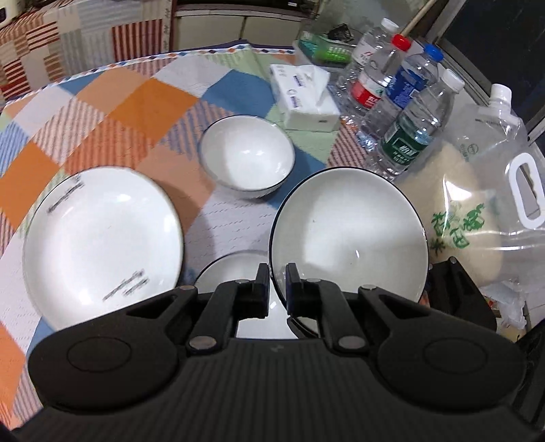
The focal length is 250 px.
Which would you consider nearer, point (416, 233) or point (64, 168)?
point (416, 233)

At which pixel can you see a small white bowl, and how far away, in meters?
(247,156), 0.353 meters

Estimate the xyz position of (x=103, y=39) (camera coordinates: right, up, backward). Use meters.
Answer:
(-0.801, 0.800, -0.767)

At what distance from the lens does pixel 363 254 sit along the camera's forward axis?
19.8cm

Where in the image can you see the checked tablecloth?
[119, 112]

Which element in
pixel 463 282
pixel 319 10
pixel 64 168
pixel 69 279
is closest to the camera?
pixel 463 282

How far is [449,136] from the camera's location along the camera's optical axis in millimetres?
281

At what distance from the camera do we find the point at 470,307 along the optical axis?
0.479 feet

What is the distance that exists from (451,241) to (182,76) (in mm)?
526

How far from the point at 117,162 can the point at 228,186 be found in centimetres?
18.8

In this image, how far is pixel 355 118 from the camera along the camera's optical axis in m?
0.45

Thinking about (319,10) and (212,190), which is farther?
(319,10)

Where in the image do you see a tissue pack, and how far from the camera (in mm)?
(307,99), 389 mm

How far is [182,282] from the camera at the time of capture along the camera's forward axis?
0.27 m

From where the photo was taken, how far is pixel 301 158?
0.40 metres

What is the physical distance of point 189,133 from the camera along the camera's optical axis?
368 mm

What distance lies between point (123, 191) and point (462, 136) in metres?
0.43

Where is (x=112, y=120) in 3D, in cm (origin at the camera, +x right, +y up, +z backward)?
(-27.3, 15.2, -34.2)

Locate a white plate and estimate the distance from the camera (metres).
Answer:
(102,238), 0.243 metres

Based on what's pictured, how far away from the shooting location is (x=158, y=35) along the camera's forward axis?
906mm

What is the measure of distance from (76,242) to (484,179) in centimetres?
50.3
